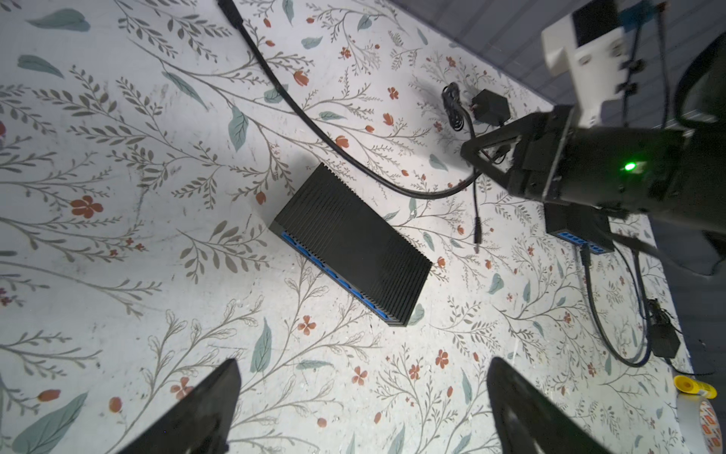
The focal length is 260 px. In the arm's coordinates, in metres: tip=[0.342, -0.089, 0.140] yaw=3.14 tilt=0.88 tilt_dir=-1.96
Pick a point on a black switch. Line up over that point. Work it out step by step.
Black switch: at (350, 243)
Going straight down, the gripper lands at: (292, 346)
Gap right in the image ≈ 0.037 m
Gap up in the image ≈ 0.076 m
Image right, in the arm's axes = (cos(yaw), sin(yaw)) = (cos(3.14), sin(3.14)) = (-1.000, 0.002)
Image up, in the arm's axes = (-sin(yaw), cos(yaw)) = (-0.002, -1.000)
Move = gap right × image right + gap up × image up = 0.037 × (-1.000, 0.002) + 0.076 × (-0.002, -1.000) = (-0.037, -0.076) m
Target = tip + move = (0.342, -0.089) + (-0.037, -0.076) = (0.305, -0.165) m
Distance to move = √((-0.037)² + (-0.076)²) = 0.085 m
Already lined up (within 0.02 m)? 0.085 ≥ 0.02, so no
